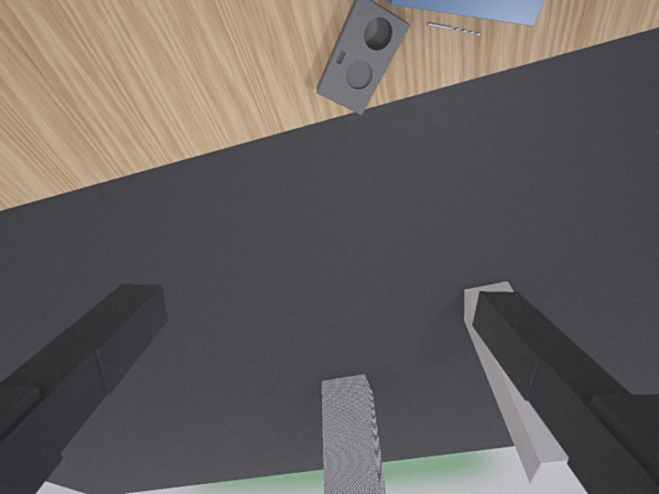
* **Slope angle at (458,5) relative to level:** 0°
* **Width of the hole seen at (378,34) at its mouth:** 29 mm
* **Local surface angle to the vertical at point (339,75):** 90°
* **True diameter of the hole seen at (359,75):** 29 mm
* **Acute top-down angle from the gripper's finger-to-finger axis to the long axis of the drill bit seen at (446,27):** 8°
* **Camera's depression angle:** 48°
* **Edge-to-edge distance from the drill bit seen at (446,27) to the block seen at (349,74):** 23 mm
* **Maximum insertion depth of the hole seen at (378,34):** 22 mm
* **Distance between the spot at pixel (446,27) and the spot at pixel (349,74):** 111 mm
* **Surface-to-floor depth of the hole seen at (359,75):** 5 mm
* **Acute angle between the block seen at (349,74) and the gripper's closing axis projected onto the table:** 66°
